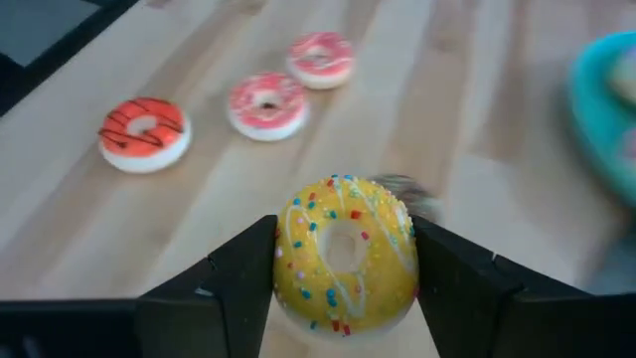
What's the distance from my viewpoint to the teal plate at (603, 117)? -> I'd estimate 228 mm.
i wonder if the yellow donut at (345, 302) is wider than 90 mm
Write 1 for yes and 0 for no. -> 0
